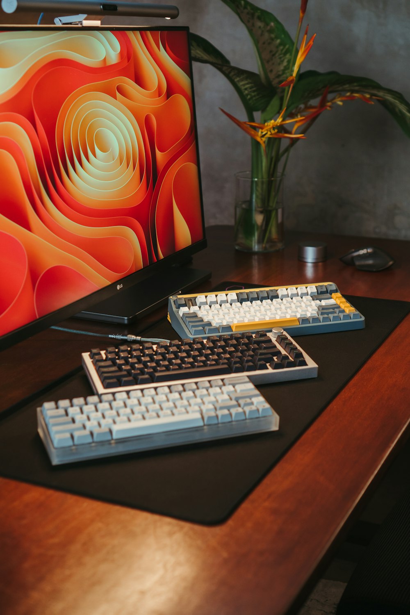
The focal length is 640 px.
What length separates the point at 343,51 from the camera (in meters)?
1.58

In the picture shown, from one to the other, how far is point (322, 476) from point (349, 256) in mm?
801

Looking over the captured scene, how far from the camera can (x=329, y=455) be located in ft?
2.29

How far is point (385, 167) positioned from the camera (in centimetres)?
162

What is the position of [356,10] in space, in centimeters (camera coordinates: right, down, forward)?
(36, -72, 154)

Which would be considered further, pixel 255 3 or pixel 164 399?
pixel 255 3

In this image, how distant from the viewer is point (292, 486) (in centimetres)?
65

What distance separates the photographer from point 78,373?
895 millimetres

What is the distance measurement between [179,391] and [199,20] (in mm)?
1310

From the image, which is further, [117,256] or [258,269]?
[258,269]

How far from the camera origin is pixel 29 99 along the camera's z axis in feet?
2.83

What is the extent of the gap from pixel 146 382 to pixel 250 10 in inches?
36.0

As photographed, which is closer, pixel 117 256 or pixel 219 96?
pixel 117 256

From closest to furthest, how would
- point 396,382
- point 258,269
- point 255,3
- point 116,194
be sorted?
point 396,382
point 116,194
point 258,269
point 255,3

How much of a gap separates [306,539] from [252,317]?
486 millimetres

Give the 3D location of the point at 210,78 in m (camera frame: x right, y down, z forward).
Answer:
(0.02, -0.64, 1.77)

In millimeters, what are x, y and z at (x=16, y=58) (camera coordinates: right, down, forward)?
(-247, -326, 835)

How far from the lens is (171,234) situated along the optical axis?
120cm

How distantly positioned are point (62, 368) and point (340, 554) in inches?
40.5

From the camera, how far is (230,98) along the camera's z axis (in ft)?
5.82

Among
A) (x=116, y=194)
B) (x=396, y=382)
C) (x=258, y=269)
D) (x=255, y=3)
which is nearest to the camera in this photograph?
(x=396, y=382)

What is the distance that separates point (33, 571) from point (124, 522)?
0.09m

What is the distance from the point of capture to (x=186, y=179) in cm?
124
